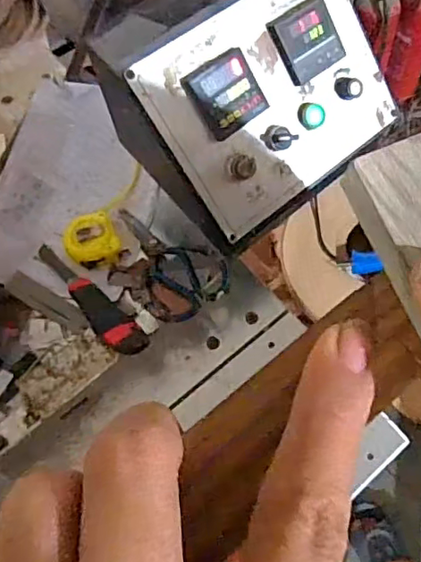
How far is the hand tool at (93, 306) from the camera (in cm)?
71.3
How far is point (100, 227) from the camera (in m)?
0.75
